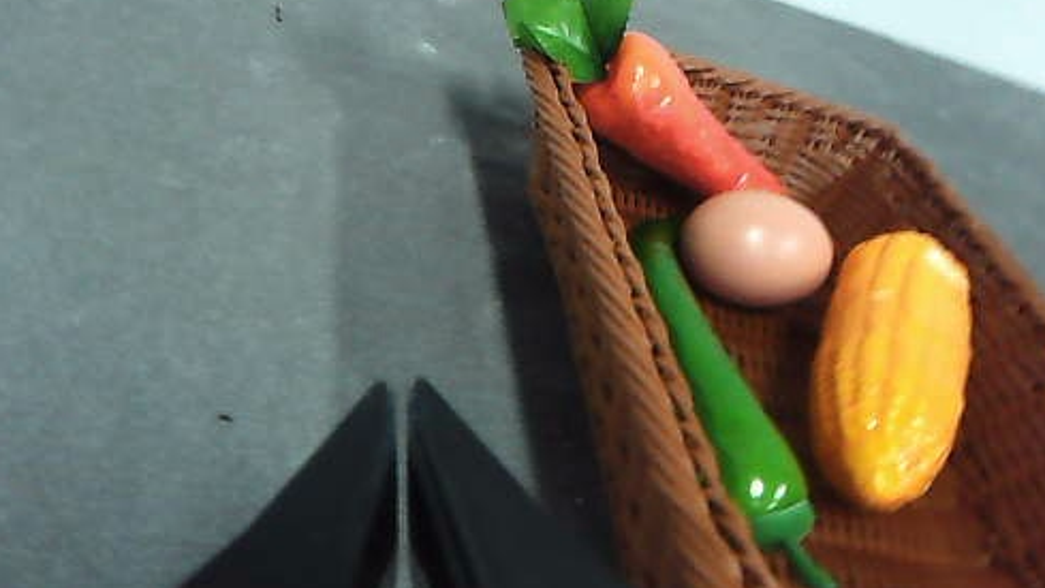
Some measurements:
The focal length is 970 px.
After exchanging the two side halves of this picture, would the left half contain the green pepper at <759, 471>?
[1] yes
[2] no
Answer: 1
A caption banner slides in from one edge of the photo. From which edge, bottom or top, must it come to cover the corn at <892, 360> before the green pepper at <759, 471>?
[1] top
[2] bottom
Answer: 1
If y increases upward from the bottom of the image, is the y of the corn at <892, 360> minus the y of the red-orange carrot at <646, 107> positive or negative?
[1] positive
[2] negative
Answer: 2
